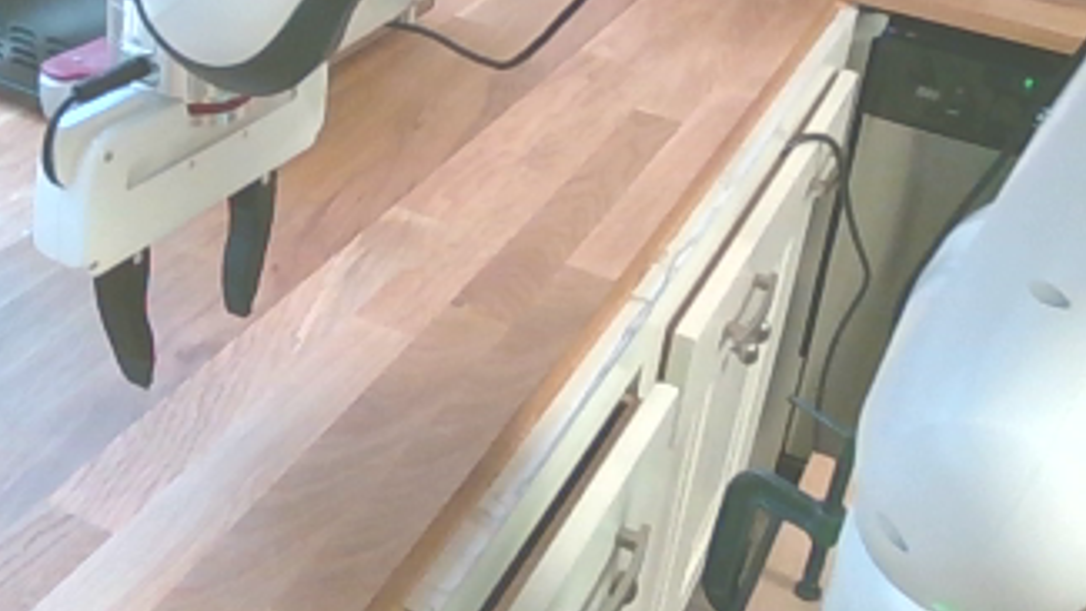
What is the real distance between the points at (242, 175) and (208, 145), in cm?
4.1
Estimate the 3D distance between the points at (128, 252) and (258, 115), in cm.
10.7
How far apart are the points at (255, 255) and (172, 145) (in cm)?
13.2
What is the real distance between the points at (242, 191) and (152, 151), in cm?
11.1
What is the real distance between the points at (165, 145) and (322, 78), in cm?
12.6
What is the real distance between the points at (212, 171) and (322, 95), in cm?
9.6
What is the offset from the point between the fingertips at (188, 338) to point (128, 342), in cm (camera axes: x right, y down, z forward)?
-1.9, -0.8, -5.6
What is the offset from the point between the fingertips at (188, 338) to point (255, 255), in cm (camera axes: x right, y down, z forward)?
3.6, -4.7, 1.6
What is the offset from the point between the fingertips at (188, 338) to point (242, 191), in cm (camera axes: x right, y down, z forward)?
3.1, -8.5, -0.3
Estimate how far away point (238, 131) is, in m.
0.71
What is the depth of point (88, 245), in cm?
62.9
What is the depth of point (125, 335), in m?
0.71
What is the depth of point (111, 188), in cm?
63.2
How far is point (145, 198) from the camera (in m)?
0.66
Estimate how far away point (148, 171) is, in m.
0.66
